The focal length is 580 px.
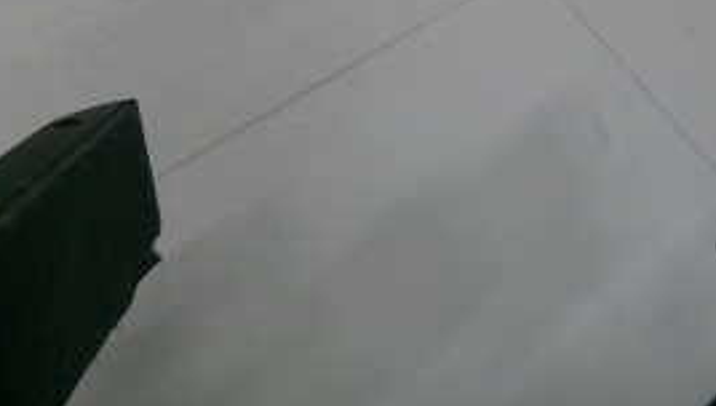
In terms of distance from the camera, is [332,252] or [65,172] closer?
[65,172]

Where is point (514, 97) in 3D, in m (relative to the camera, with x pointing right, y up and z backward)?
(0.039, 0.026, -0.141)

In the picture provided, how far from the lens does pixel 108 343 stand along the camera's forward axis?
0.117 metres

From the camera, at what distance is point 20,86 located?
0.132 metres

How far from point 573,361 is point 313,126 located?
0.077 m

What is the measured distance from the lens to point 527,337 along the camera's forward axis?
0.123 metres

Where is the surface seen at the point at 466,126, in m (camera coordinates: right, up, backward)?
(0.026, 0.018, -0.137)

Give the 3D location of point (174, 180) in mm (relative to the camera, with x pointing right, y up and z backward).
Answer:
(-39, 5, -128)

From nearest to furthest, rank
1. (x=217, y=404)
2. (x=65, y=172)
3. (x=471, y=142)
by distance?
(x=65, y=172), (x=217, y=404), (x=471, y=142)

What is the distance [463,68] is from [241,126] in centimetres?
5.6

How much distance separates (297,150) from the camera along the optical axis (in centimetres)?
13.2

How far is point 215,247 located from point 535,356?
0.071 meters

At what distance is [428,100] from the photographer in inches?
5.46

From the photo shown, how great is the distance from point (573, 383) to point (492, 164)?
0.051 metres

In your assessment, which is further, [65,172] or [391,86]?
[391,86]

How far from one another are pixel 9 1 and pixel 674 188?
16.4cm

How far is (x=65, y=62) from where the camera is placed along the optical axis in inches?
5.29

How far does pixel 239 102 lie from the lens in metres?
0.135

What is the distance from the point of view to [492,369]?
4.75 inches

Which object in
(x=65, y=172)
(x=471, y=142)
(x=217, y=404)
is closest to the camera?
(x=65, y=172)

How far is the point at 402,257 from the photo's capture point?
0.126 metres

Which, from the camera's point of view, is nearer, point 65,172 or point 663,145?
point 65,172

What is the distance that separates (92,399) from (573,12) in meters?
0.144
